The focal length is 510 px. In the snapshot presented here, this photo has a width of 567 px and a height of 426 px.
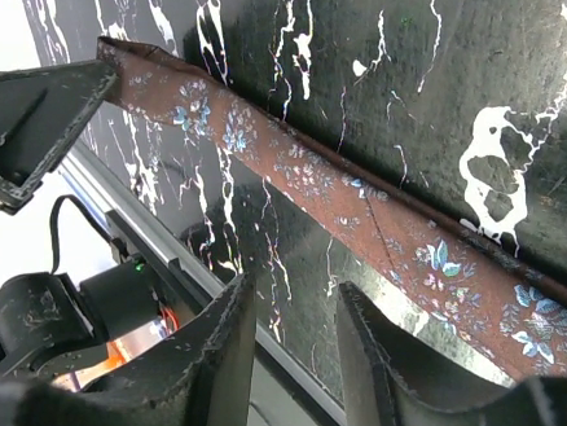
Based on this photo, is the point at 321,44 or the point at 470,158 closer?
the point at 470,158

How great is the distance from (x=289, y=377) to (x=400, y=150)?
21.1 cm

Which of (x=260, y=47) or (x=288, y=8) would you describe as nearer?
(x=288, y=8)

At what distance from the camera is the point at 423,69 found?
16.2cm

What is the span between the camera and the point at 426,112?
167 millimetres

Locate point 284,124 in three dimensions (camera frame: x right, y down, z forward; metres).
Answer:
(0.000, -0.039, 0.227)

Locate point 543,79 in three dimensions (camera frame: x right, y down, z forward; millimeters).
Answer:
(69, -35, 132)

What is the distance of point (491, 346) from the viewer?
163mm

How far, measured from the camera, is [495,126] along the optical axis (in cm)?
14.8

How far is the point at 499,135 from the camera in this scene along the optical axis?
0.148 meters

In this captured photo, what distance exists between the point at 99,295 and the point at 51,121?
22.4 cm

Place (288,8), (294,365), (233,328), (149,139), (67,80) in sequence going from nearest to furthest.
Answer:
1. (233,328)
2. (288,8)
3. (67,80)
4. (294,365)
5. (149,139)

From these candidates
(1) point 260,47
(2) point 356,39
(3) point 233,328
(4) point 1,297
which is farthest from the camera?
(4) point 1,297

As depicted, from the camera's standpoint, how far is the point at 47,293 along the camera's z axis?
41.9cm

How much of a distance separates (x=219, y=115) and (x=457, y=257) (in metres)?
0.139

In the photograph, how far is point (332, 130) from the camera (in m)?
0.209

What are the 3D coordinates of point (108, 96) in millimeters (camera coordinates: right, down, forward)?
(-97, -64, 284)

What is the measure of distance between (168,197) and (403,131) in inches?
10.04

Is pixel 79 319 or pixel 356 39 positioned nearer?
pixel 356 39

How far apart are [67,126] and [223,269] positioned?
0.147 m

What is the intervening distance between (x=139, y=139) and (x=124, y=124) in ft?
0.088

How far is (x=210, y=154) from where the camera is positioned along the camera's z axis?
30.8 centimetres

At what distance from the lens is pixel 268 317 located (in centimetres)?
33.0
